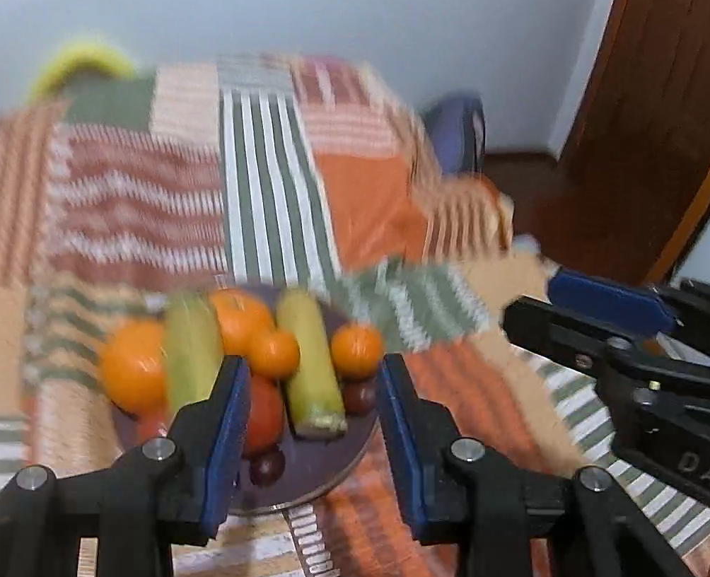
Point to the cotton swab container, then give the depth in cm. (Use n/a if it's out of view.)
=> n/a
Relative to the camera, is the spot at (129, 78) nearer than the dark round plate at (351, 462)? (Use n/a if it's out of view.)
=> Nope
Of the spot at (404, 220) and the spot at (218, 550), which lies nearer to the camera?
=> spot at (218, 550)
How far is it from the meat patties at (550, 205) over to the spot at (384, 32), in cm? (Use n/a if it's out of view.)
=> n/a
